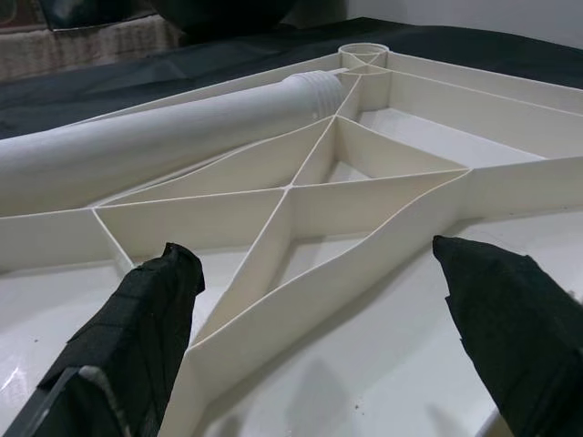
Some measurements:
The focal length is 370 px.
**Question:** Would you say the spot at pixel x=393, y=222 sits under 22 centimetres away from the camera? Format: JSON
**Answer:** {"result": true}

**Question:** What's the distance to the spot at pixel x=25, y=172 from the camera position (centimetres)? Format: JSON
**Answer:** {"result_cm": 19.0}

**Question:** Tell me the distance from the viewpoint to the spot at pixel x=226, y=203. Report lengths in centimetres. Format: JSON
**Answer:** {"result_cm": 19.0}

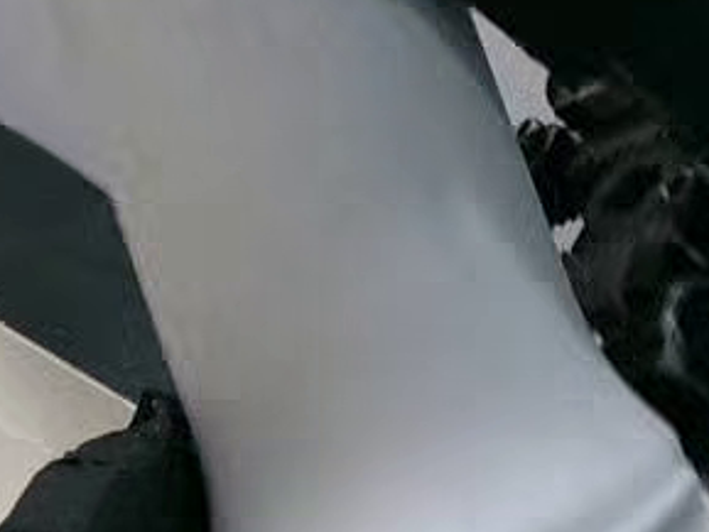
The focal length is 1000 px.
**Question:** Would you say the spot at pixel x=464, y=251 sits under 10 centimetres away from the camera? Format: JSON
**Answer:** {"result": true}

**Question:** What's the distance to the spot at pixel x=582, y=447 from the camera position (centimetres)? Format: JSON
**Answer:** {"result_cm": 8.1}

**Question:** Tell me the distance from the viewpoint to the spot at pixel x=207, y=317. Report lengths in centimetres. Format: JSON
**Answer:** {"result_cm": 8.7}

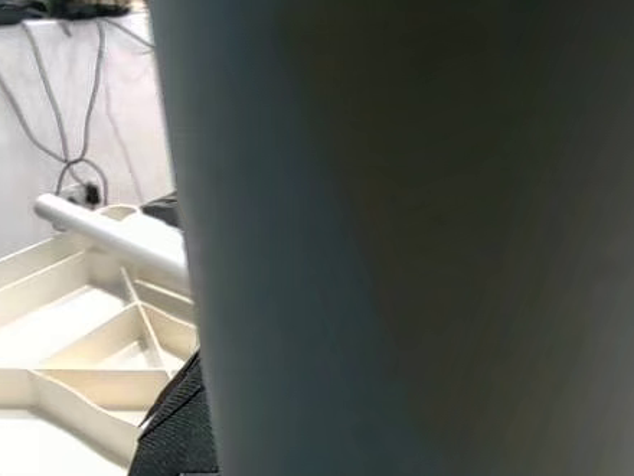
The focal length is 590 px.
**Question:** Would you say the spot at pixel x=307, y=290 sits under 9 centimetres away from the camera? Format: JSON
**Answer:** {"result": true}

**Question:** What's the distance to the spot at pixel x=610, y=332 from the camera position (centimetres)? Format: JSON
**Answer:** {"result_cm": 4.4}

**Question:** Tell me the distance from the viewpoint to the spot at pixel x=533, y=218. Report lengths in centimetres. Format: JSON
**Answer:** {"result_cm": 4.1}

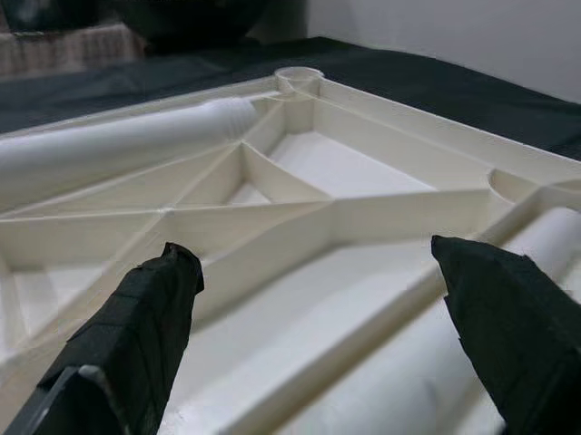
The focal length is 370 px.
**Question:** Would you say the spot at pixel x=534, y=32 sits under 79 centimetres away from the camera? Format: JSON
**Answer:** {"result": true}

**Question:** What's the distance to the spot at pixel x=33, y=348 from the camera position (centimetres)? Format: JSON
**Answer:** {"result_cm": 13.4}

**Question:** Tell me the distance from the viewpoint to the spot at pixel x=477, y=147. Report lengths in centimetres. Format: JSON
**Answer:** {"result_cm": 28.8}

